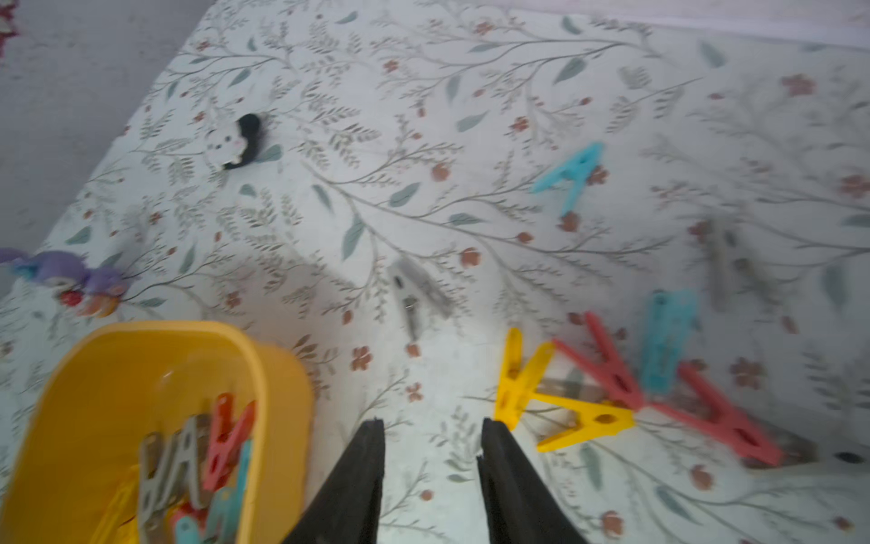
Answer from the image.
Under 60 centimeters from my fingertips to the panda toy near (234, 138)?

Yes

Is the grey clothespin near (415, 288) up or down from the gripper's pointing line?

Down

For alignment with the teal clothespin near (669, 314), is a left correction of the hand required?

No

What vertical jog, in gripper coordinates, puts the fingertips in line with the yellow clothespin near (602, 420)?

6.3 centimeters down

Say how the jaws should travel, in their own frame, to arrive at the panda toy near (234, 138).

18.4 centimeters left, 6.1 centimeters up and 23.7 centimeters forward

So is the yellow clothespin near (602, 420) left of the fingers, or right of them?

Right

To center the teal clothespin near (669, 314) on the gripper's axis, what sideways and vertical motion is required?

14.6 centimeters right and 2.1 centimeters down

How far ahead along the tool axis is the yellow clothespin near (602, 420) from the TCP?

5.8 centimeters

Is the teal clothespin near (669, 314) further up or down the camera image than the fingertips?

Up

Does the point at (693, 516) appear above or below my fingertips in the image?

Below

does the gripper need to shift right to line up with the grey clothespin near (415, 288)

No

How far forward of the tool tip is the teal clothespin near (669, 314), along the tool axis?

9.5 centimeters

